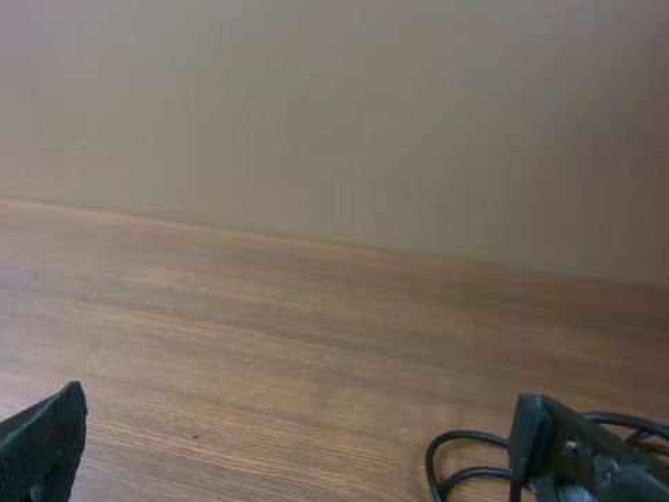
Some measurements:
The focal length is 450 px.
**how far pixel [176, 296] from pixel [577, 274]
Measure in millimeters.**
517 millimeters

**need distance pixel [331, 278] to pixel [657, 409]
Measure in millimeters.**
330 millimeters

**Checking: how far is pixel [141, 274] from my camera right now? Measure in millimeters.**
504 millimeters

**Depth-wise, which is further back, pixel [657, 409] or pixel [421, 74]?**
pixel [421, 74]

